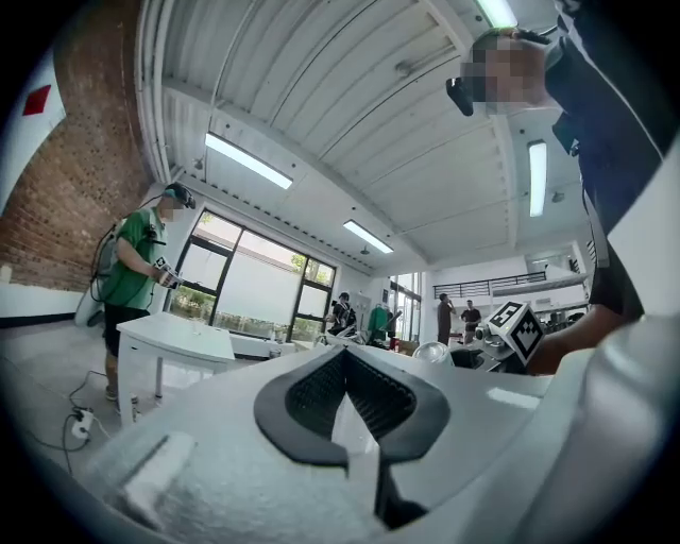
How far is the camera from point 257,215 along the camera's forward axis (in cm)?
294.5

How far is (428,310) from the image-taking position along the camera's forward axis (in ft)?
19.222

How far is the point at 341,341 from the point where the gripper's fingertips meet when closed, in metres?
1.593

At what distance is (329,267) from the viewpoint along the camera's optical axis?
4449 millimetres

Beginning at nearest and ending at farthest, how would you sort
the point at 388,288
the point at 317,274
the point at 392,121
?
the point at 392,121, the point at 317,274, the point at 388,288

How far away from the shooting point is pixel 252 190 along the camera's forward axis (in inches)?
97.08

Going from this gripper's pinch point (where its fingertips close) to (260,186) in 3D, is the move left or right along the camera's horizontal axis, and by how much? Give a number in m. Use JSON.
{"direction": "left", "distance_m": 1.363}

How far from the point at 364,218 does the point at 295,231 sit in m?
1.607

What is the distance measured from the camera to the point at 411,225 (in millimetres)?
2730

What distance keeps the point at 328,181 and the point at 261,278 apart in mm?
2443

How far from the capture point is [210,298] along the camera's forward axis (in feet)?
8.130

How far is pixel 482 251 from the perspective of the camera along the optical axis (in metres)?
2.796

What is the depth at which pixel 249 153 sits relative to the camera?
1416mm

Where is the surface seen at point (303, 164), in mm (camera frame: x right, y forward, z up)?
(-455, 1682, 1211)

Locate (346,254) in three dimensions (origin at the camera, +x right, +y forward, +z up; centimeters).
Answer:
(13.9, 439.4, 33.2)

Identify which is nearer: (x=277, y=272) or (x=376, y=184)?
(x=376, y=184)

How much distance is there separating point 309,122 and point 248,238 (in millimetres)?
2613

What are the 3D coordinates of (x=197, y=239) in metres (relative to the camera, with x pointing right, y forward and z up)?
(-2.757, 2.424, 0.512)

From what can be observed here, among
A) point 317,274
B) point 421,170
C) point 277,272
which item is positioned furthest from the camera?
point 317,274

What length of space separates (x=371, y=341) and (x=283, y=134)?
4977 millimetres

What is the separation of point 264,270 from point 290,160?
89.96 inches

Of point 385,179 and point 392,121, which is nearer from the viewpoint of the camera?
point 392,121

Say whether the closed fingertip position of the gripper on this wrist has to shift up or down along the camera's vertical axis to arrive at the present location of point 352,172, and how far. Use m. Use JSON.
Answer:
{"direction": "up", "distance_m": 1.282}

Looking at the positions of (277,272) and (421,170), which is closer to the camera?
(421,170)

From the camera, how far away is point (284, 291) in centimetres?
349.6

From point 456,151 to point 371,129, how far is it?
957mm

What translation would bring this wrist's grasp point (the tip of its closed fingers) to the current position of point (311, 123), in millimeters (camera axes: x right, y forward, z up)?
(-327, 1245, 1571)
